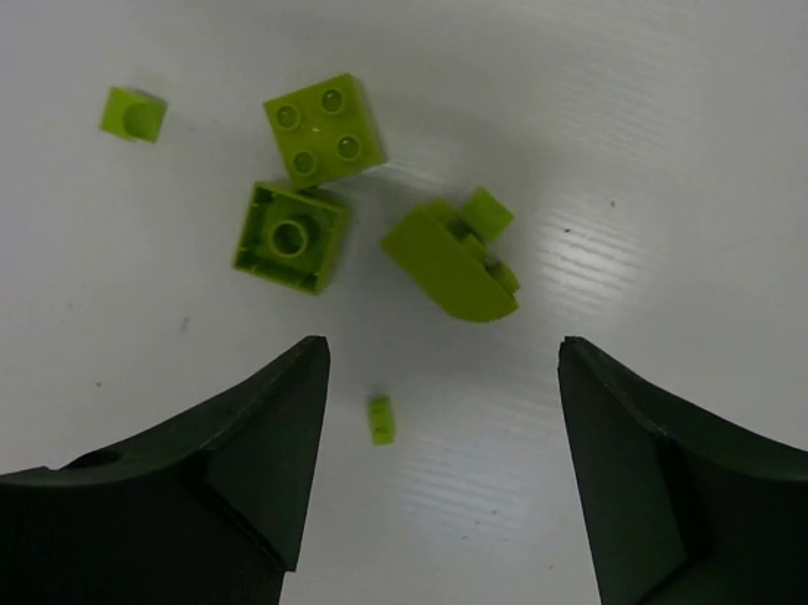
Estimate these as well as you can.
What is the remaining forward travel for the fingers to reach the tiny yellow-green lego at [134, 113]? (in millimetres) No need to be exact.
92 millimeters
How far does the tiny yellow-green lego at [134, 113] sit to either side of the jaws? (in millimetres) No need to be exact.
left 108 millimeters
